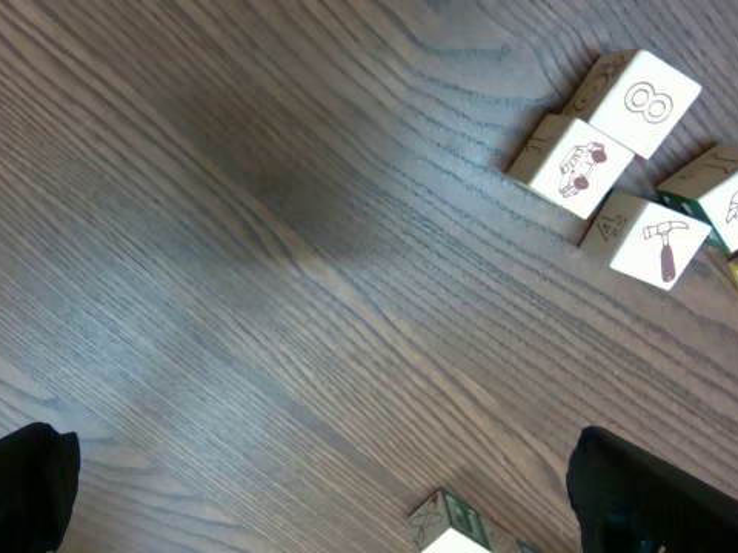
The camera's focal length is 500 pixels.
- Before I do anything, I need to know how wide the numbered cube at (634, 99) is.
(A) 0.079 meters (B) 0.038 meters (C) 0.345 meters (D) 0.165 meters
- B
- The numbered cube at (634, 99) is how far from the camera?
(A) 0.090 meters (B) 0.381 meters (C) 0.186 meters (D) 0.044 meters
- C
